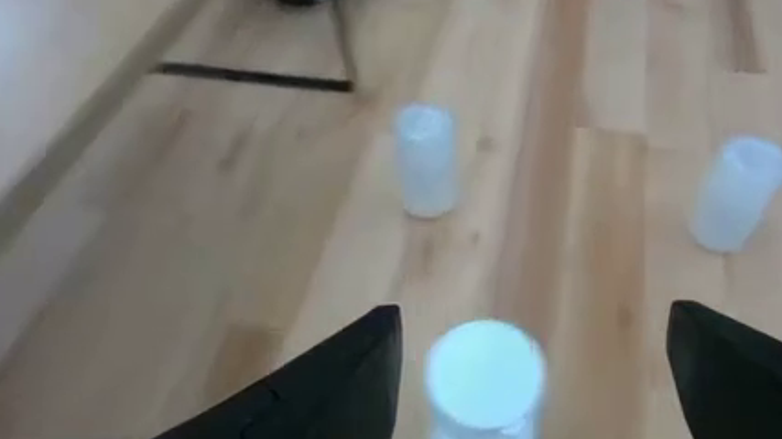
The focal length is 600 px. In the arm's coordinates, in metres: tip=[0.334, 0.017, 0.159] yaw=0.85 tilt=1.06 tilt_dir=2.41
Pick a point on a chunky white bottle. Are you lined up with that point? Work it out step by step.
Chunky white bottle: at (484, 410)
Spot straight below the gripper: below the image
Gap right in the image: about -0.006 m
Gap up in the image: about 0.022 m
Image right, in the arm's axes = (cos(yaw), sin(yaw)) = (cos(0.85), sin(0.85)) = (0.660, 0.751)
Image up, in the arm's axes = (-sin(yaw), cos(yaw)) = (-0.751, 0.660)
Move = gap right * image right + gap up * image up = -0.006 * (0.660, 0.751) + 0.022 * (-0.751, 0.660) = (-0.020, 0.010) m
Target = tip + move = (0.334, 0.017) + (-0.020, 0.010) = (0.314, 0.027) m
Length of the move = sqrt((-0.020)^2 + 0.010^2) = 0.022 m
Lined up (within 0.02 m)? 0.022 >= 0.02, so no
